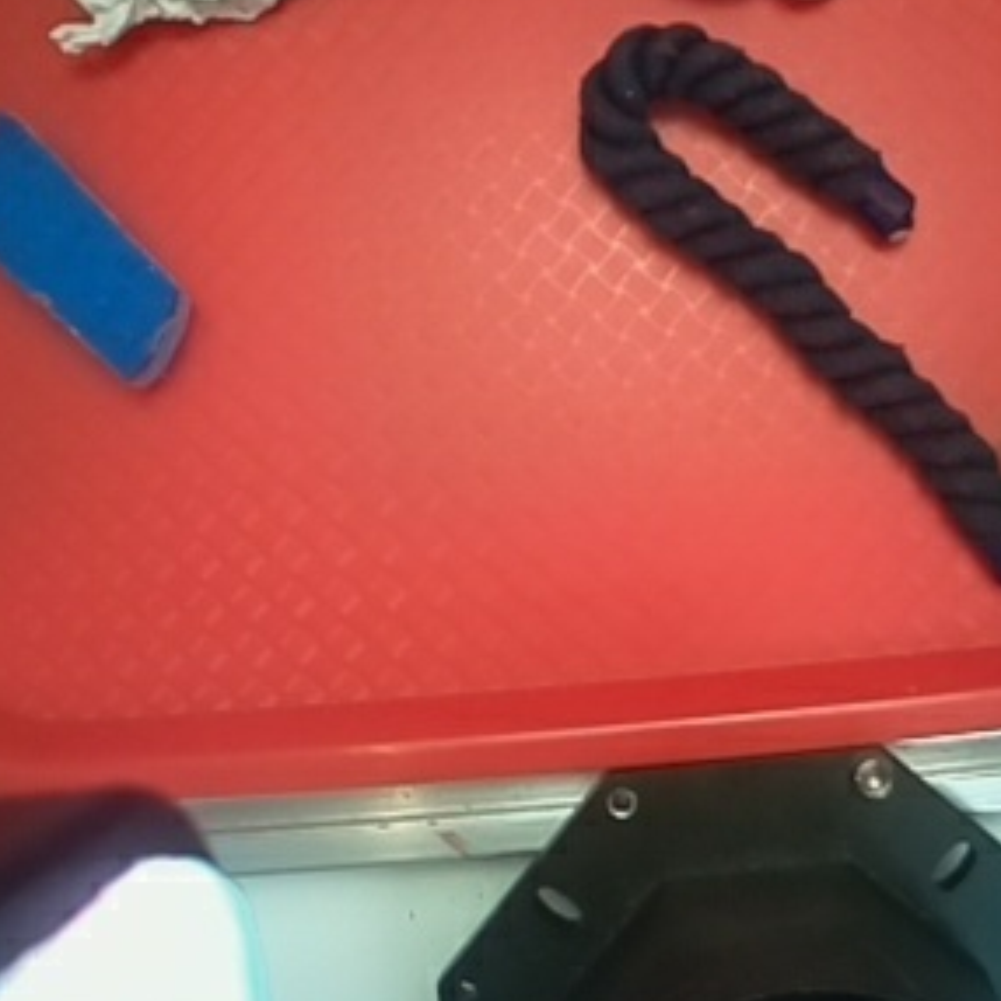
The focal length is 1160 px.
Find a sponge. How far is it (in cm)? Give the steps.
Position in the image: (64, 250)
Edges: (30, 293), (109, 214)
Size in pixels = √((109 - 30)² + (293 - 214)²) = 112 px
True size ≈ 2.7 cm
Distance = focal length · true size / size in pixels = 1160 · 2.7 / 112 = 28.0 cm
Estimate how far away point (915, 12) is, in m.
0.282
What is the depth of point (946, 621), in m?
0.274
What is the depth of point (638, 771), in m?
0.260
